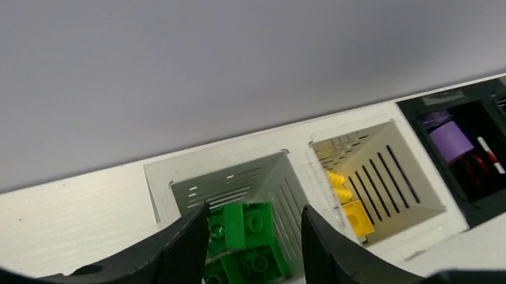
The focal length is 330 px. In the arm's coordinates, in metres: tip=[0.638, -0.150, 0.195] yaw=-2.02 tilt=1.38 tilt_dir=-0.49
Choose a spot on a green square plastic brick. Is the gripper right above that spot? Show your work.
Green square plastic brick: pixel (239, 226)
Where the gripper would land: (229, 256)
Error right in the picture ≈ 0.004 m
Error up in the picture ≈ 0.017 m
Picture right, in the arm's axes = (cos(yaw), sin(yaw)) = (cos(-2.02), sin(-2.02)) = (-0.434, -0.901)
Picture up, in the arm's axes = (-sin(yaw), cos(yaw)) = (0.901, -0.434)
Move = error right × picture right + error up × picture up = 0.004 × (-0.434, -0.901) + 0.017 × (0.901, -0.434) = (0.014, -0.011) m
New position = tip + move = (0.638, -0.150) + (0.014, -0.011) = (0.652, -0.161) m
Length of the move = √(0.014² + (-0.011)²) = 0.018 m
Lined up (within 0.02 m)? 0.018 < 0.02, so yes
